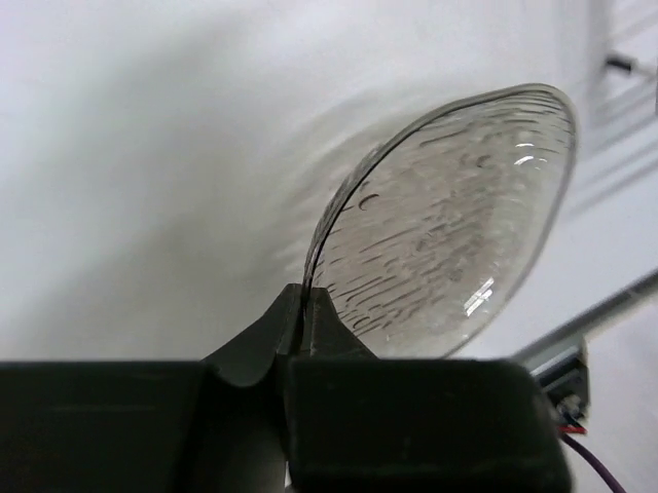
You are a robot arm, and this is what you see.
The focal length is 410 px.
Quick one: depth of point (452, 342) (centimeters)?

I'd estimate 23.2 cm.

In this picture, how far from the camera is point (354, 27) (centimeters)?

Close to 15.4 cm.

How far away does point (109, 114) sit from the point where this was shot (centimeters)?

Approximately 14.7 cm.

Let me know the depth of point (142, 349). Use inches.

Somewhere near 8.0 in.

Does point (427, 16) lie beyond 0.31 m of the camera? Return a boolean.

False

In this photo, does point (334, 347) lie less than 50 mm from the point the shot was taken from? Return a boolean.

False

